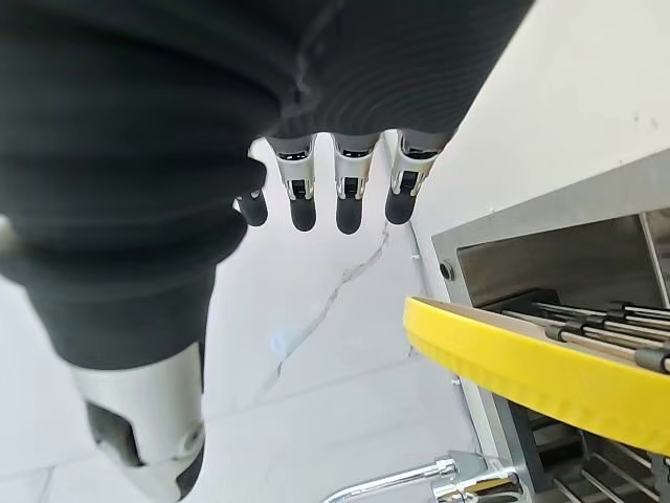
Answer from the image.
camera to pixel 620,123 longer than camera to pixel 210,91? (yes/no)
Yes
Distance of pixel 179,200 from the lens? I need it in centimetres. Digits only.
6
Tell me the distance between the camera and pixel 263,359. I need it in centimetres. Digits only.
55
Distance of pixel 216,438 relative to pixel 263,359? I need it in centimetres. Digits only.
16
